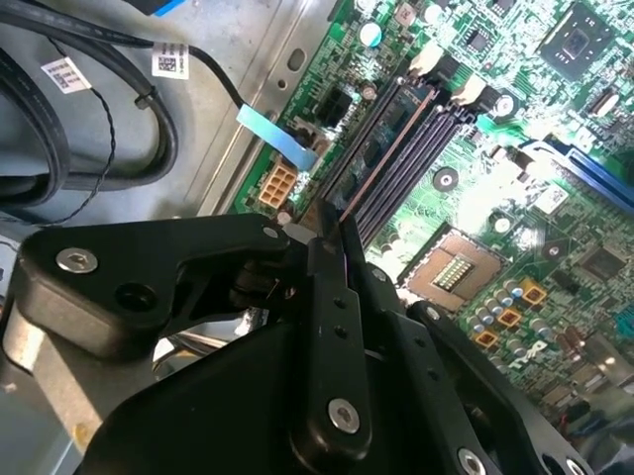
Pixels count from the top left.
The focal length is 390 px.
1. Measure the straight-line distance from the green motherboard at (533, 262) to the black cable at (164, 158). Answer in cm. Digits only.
19.4
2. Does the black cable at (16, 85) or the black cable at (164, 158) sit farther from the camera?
black cable at (164, 158)
